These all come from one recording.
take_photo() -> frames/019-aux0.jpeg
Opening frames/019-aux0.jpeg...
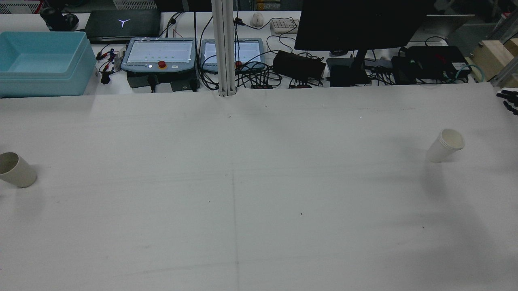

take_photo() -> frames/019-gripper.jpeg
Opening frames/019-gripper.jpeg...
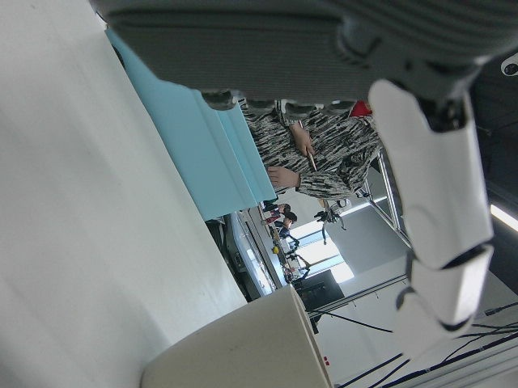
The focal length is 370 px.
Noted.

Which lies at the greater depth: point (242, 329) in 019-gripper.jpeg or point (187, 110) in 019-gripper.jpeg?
point (187, 110) in 019-gripper.jpeg

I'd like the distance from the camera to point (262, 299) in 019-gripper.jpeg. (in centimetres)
23.5

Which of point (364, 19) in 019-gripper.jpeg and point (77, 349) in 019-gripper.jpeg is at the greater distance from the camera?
point (77, 349) in 019-gripper.jpeg

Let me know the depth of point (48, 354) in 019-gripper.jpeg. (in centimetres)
16.5

